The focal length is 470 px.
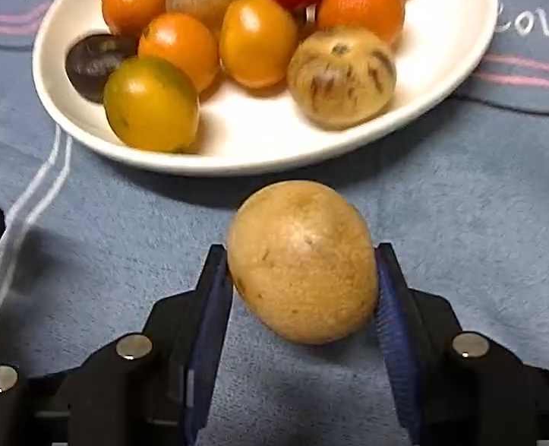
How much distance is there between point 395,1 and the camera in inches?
7.60

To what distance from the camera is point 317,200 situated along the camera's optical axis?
10.8cm

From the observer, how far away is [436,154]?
18.6 cm

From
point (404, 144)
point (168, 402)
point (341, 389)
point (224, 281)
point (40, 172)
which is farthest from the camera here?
point (40, 172)

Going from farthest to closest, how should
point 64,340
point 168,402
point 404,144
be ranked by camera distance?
1. point 404,144
2. point 64,340
3. point 168,402

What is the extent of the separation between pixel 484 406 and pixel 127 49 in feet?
0.705

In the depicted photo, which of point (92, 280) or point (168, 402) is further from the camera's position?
point (92, 280)

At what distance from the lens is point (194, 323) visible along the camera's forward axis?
9.1 centimetres

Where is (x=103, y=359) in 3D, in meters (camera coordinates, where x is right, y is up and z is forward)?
(-0.031, -0.026, 0.079)

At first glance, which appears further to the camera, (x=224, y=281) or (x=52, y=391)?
(x=224, y=281)

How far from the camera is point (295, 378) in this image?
0.152 m

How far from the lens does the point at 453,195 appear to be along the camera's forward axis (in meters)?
0.176

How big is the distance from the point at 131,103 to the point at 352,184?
93mm

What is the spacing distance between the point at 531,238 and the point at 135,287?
15.4cm

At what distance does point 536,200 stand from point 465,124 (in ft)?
0.156

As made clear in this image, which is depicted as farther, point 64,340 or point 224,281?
point 64,340

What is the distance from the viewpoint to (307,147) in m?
0.159

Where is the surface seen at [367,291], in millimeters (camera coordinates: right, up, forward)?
(21, -16, 107)

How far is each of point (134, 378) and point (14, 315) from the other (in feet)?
0.443

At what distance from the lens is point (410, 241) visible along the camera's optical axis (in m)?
0.171

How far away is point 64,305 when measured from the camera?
17.8 cm

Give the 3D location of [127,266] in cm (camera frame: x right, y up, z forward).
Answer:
(-5.9, -1.9, 18.4)

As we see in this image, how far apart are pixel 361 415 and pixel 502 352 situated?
0.078 m
